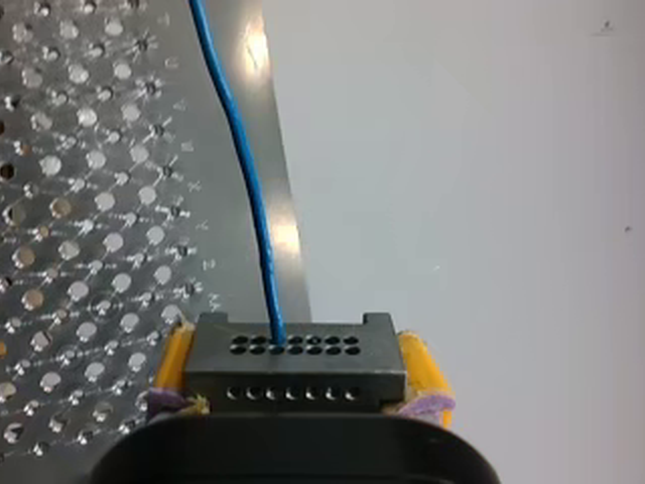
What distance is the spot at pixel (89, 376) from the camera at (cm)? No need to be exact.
28 centimeters
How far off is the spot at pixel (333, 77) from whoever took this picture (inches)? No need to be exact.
14 inches
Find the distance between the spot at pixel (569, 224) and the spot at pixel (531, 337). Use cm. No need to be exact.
8 centimeters
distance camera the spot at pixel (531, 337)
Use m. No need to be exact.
0.39 meters
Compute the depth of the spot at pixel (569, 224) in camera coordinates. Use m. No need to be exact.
0.40 meters
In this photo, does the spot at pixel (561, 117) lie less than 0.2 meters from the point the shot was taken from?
No
